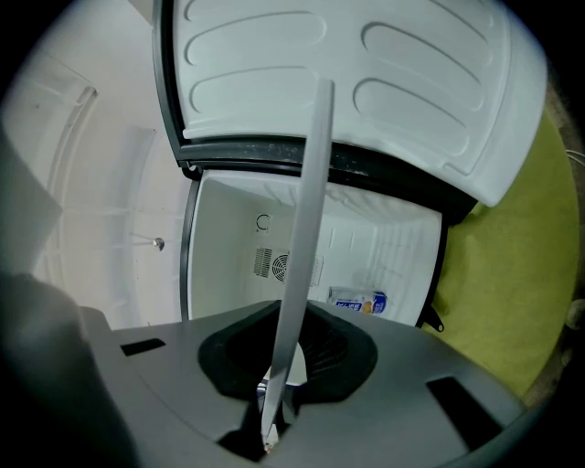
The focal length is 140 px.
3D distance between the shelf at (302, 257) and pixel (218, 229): 263 millimeters.
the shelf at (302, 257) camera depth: 63 millimeters.
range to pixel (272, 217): 406 millimeters.
